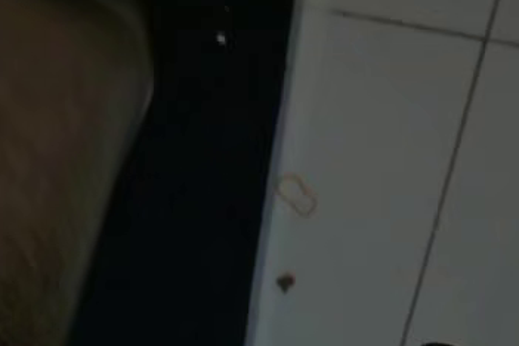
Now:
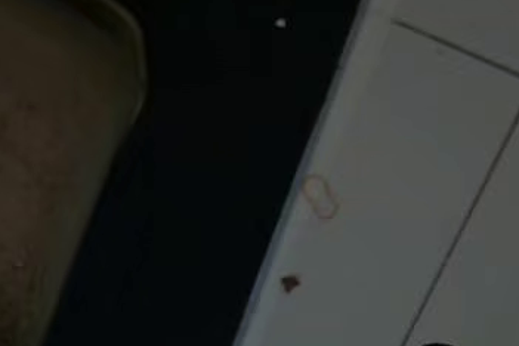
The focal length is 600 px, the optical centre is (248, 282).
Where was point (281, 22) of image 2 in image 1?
[221, 38]
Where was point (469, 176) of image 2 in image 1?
[439, 145]
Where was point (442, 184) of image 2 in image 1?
[414, 158]
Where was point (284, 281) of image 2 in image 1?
[279, 282]
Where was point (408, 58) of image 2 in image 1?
[354, 44]
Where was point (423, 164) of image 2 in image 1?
[391, 143]
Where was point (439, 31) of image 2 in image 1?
[379, 11]
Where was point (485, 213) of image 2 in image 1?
[463, 177]
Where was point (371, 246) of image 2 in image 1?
[356, 232]
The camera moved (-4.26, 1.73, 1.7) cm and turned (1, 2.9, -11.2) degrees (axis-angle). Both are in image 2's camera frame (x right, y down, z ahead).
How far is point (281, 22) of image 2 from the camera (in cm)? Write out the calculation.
Same point in image 1: (221, 38)
Lens distortion: small
Corrected for the turn = (221, 38) rotated by (-1, -2.9, 11.2) degrees = (238, 46)
Disparity in x = 238 - 281 = -43 px
Pixels from centre = 238 - 248 = -10 px
Depth = (focal length × move right - pixels from centre × move ahead) / disparity = (600 × (-4.26) - (-10) × 1.7) / (-43) = (-2556 - (-17)) / (-43) = -2539 / (-43) = 59.0 cm
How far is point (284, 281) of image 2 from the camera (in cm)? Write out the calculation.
Same point in image 1: (279, 282)
Lens distortion: small
Corrected for the turn = (279, 282) rotated by (-1, -2.9, 11.2) degrees = (247, 295)
Disparity in x = 247 - 284 = -37 px
Pixels from centre = 247 - 248 = -1 px
Depth = (focal length × move right - pixels from centre × move ahead) / disparity = (600 × (-4.26) - (-1) × 1.7) / (-37) = (-2556 - (-1.7)) / (-37) = -2554.3 / (-37) = 69.0 cm
